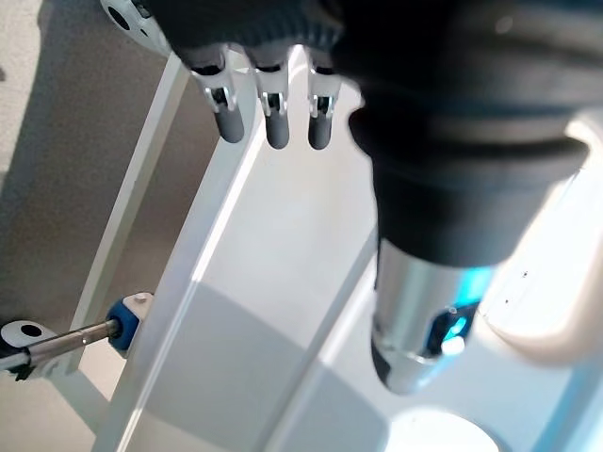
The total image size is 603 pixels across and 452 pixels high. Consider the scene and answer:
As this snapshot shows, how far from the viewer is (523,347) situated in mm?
161

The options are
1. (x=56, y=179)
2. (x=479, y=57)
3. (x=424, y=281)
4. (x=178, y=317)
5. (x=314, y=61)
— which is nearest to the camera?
(x=479, y=57)

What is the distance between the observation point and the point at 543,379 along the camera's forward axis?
0.15m

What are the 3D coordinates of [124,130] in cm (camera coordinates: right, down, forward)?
(-35.8, -21.9, 58.0)

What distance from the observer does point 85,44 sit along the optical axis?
1.574 ft

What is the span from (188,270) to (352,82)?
0.717 ft

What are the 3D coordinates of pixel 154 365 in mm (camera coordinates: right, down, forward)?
(-129, 104, 249)

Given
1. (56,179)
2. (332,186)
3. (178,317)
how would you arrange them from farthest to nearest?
1. (56,179)
2. (178,317)
3. (332,186)

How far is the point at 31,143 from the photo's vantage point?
481 mm

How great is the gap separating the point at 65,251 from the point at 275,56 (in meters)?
0.67

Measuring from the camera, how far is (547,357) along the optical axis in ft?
0.51

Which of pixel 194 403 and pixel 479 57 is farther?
pixel 194 403

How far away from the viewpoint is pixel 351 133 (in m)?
0.07

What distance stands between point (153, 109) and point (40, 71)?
7.20 inches

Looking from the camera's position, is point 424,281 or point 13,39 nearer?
point 424,281

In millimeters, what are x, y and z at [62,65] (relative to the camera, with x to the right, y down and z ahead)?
(-393, -284, 470)

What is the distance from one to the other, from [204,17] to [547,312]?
202mm

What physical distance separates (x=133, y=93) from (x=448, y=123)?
2.224ft

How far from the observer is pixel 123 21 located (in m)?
0.47

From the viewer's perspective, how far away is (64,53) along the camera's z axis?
0.47 meters

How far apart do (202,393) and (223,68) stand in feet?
0.74

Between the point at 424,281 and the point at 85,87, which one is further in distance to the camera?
the point at 85,87

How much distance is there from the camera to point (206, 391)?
0.756ft
